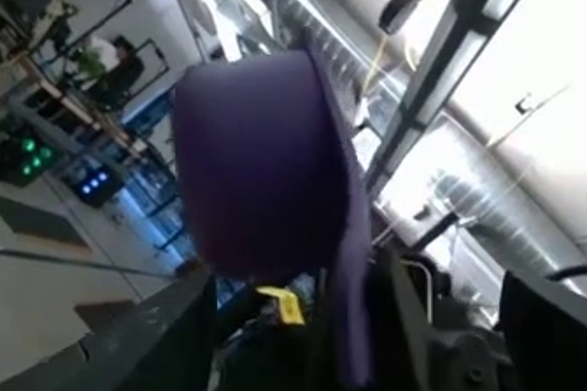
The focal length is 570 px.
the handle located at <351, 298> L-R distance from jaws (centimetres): 0.1 to the left
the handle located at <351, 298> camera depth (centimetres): 11.4
